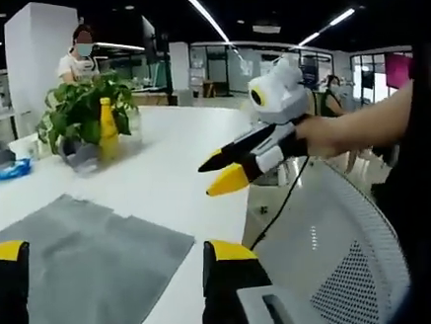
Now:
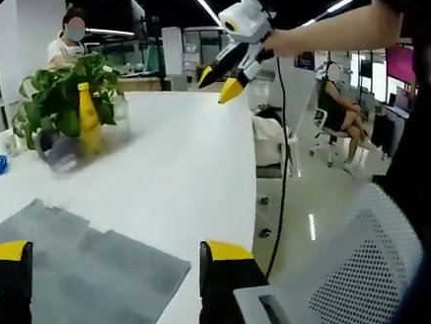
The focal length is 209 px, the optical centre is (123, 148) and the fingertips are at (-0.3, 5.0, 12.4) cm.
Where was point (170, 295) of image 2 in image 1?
[179, 261]
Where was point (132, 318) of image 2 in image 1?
[151, 277]
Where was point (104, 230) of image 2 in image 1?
[125, 216]
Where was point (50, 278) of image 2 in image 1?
[82, 252]
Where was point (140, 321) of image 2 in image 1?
[157, 279]
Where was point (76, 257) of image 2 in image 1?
[103, 236]
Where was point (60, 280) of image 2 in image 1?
[90, 253]
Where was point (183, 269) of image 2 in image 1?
[189, 242]
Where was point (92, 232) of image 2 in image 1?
[115, 217]
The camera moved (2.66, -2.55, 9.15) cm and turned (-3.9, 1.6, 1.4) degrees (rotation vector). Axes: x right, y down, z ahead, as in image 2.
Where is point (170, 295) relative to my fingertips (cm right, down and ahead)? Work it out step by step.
Match in image 1: (179, 261)
Lens distortion: too large to triangulate
Depth ≈ 20.3 cm
Right of the camera ≈ 5.6 cm
Down from the camera ≈ 17.8 cm
From the fingertips = (right, down, depth) − fingertips = (5.6, 17.8, 20.3) − (-0.3, 5.0, 12.4) = (5.9, 12.8, 7.9) cm
Between the fingers? no
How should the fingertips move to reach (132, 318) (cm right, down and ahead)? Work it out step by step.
Match in image 1: (151, 277)
Lens distortion: too large to triangulate
Depth ≈ 18.0 cm
Right of the camera ≈ 1.0 cm
Down from the camera ≈ 19.4 cm
From the fingertips = (right, down, depth) − fingertips = (1.0, 19.4, 18.0) − (-0.3, 5.0, 12.4) = (1.3, 14.4, 5.6) cm
Between the fingers? no
